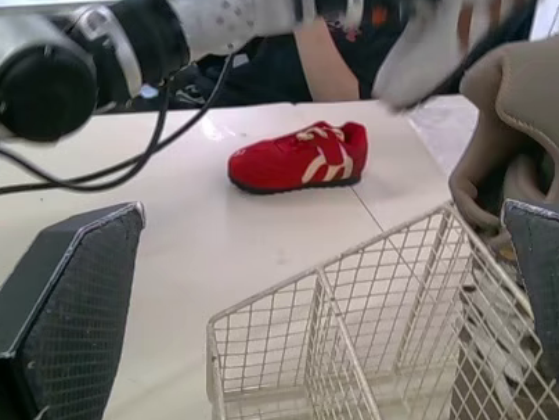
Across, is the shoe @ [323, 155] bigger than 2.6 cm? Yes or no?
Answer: yes
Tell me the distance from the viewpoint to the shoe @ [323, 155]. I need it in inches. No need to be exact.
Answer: around 24 in
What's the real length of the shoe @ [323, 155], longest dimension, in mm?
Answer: around 158 mm
